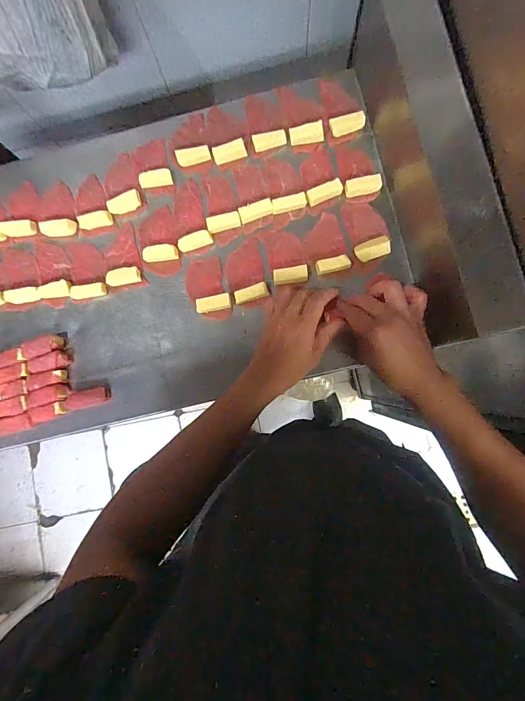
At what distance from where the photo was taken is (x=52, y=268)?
53.2cm

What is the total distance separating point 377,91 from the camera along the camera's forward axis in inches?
18.99

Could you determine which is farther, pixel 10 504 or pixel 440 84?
pixel 10 504

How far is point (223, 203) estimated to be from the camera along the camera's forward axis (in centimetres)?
52.3

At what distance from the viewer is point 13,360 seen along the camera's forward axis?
510mm

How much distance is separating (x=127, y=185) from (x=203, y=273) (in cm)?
18.6

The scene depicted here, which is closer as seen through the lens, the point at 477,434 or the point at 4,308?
the point at 477,434

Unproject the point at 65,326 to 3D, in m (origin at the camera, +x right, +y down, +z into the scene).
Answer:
(-0.295, -0.036, 0.531)

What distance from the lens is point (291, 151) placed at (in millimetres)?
523

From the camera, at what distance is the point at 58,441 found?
1430 millimetres

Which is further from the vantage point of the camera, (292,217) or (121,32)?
(121,32)

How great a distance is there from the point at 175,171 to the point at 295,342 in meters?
0.327

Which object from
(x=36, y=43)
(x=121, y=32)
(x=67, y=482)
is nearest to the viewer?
(x=36, y=43)

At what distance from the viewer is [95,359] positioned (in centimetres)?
51.5

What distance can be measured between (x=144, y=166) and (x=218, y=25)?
38.8cm

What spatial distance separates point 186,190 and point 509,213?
411mm

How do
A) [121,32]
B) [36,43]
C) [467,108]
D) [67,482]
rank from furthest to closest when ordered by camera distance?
1. [67,482]
2. [121,32]
3. [36,43]
4. [467,108]

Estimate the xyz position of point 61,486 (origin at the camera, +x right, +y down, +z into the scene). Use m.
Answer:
(-0.815, 0.552, 1.443)

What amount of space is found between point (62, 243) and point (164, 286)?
0.559ft

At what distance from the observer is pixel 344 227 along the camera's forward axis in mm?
504

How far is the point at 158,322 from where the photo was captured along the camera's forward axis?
514 millimetres

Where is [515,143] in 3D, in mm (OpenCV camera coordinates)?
(236, -194, 332)

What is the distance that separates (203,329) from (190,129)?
0.313 m
